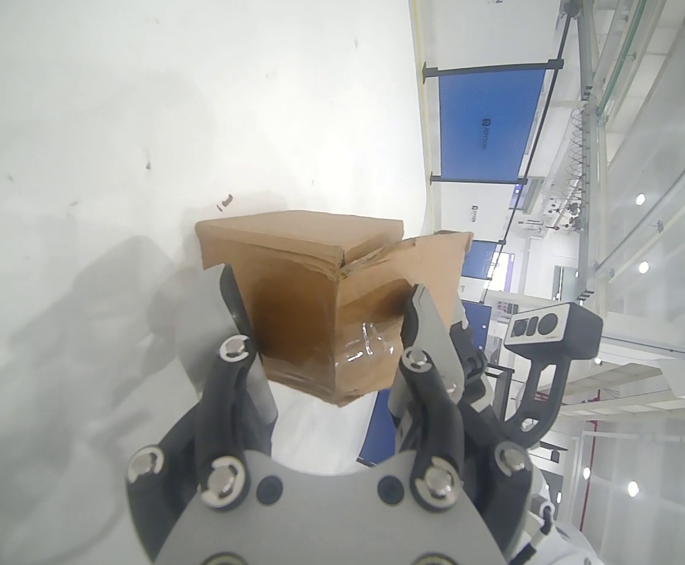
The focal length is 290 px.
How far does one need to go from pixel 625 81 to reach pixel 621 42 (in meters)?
0.545

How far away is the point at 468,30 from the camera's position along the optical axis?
2329 mm

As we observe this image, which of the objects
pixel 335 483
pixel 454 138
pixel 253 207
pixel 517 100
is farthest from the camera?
pixel 454 138

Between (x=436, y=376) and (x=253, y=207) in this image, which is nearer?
(x=436, y=376)

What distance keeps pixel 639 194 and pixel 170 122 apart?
21.056 feet

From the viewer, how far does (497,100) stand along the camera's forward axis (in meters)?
2.718

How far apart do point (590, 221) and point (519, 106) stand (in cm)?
354.3

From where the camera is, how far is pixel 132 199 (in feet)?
0.358

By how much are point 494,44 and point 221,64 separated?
3.196 m

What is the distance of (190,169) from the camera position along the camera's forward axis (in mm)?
130

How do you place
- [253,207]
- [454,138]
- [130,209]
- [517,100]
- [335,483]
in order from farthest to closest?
[454,138] → [517,100] → [253,207] → [130,209] → [335,483]

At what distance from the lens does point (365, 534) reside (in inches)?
2.03

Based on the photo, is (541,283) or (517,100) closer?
(517,100)

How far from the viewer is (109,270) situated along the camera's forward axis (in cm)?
10.5

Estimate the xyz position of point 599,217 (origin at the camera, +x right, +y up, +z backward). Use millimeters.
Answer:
(4463, 1130, -4870)

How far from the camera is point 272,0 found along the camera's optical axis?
0.157m

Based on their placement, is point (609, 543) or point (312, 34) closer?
point (312, 34)

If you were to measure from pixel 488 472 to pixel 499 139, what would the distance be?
12.204 feet

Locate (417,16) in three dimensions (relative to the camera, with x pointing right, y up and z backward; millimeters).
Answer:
(626, 2214, -2336)

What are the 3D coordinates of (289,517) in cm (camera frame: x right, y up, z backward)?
(-1.0, -4.6, -5.3)

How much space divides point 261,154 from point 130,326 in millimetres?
118

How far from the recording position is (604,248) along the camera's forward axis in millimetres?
4855

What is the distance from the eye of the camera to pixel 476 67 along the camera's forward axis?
2.546 m
